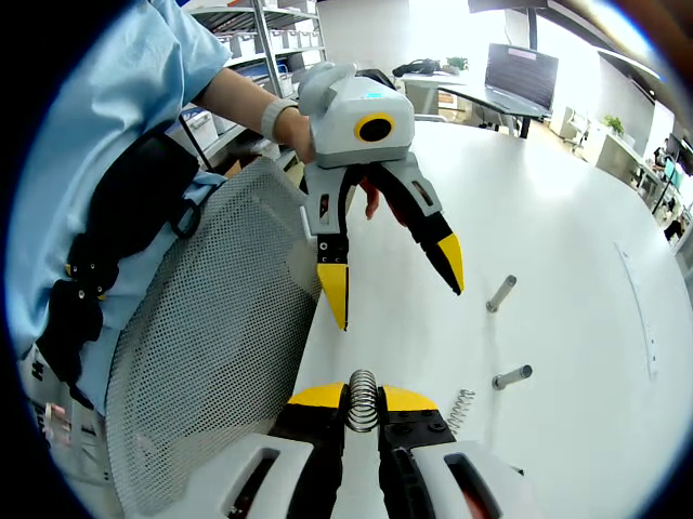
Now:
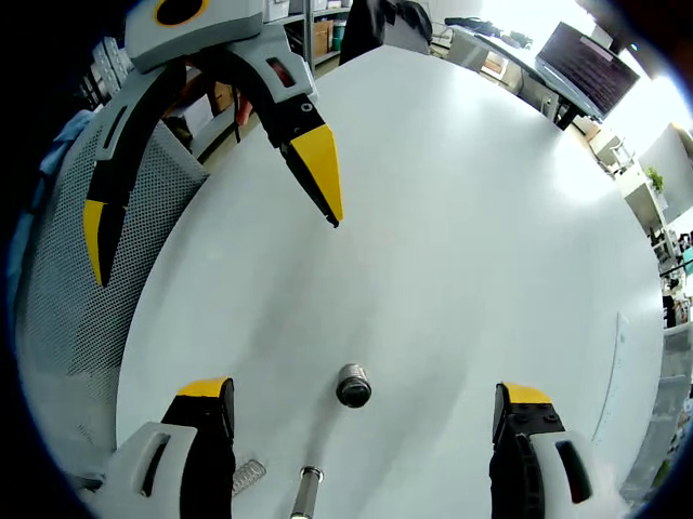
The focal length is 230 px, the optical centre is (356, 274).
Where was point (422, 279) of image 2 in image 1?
[495, 255]
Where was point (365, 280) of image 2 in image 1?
[471, 263]
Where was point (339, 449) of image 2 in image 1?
[502, 357]
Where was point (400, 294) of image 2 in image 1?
[489, 265]
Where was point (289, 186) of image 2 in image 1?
[404, 229]
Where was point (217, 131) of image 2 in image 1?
hidden
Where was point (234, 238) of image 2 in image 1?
[386, 263]
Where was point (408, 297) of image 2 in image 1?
[494, 265]
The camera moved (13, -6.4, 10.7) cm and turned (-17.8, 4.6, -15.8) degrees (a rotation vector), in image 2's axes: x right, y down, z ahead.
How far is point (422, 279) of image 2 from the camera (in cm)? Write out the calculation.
Match in image 1: (495, 255)
Lens distortion: too large to triangulate
Estimated depth: about 16.7 cm
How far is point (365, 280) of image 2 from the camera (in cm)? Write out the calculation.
Match in image 1: (471, 263)
Lens distortion: too large to triangulate
Estimated depth: about 16.4 cm
